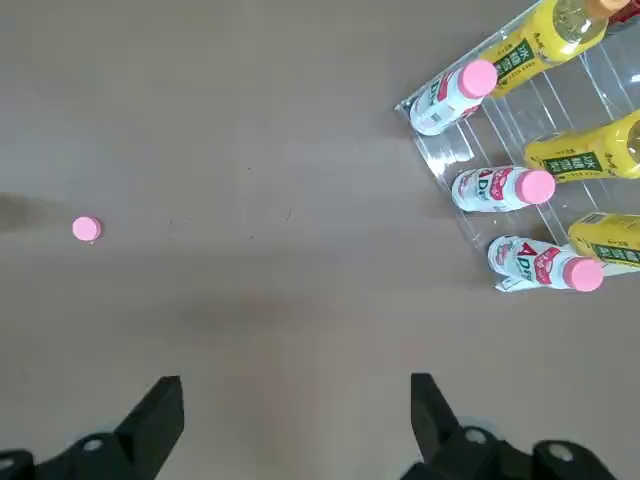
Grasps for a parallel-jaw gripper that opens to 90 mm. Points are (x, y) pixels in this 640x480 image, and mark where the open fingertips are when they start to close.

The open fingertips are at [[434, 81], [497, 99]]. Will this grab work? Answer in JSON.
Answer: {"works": true}

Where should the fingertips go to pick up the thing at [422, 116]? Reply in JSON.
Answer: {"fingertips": [[457, 58], [468, 119]]}

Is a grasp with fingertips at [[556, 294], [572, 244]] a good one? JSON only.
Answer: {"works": true}

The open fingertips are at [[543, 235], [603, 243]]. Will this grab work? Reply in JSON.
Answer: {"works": false, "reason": "misses"}

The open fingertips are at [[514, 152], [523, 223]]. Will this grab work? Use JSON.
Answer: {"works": true}

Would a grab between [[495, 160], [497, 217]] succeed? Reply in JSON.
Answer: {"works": false, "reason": "slips"}

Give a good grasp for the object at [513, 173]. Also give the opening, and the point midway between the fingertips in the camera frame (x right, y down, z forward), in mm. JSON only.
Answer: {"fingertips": [[515, 159], [516, 216]], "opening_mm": 68, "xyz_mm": [234, -65, 462]}

